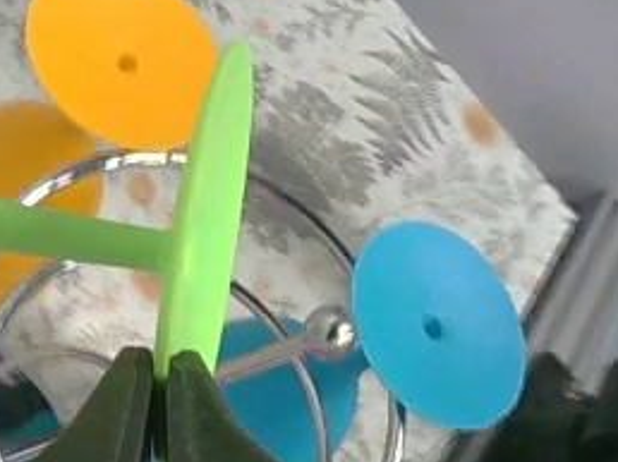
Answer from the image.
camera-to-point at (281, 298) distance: 635 mm
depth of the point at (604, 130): 879 mm
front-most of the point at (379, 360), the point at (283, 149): The point at (379, 360)
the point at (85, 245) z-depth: 170 mm
